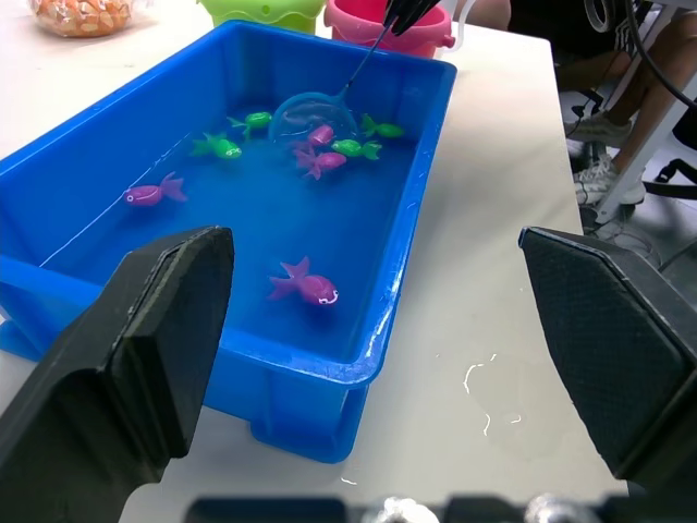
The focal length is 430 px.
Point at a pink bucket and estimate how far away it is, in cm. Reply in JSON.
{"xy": [354, 21], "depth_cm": 36.1}
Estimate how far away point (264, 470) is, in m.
0.191
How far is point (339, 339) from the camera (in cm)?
23.3
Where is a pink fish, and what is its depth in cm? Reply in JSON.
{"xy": [318, 291], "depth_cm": 23.5}
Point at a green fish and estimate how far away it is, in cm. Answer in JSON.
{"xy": [386, 130], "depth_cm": 37.4}
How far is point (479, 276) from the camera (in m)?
0.296
